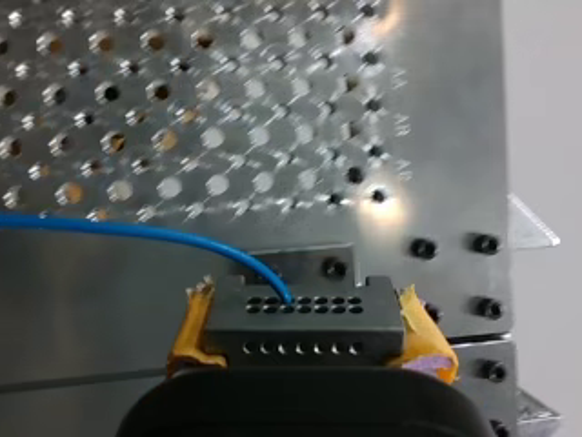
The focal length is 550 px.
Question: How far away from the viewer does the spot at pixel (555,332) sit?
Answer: approximately 282 millimetres

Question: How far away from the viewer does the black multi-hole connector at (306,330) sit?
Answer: approximately 106 millimetres

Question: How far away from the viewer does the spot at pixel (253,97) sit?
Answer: approximately 233 millimetres

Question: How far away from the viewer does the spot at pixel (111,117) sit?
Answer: approximately 225 millimetres

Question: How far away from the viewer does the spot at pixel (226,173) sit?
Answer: approximately 233 millimetres

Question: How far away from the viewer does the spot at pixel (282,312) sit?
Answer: approximately 112 millimetres

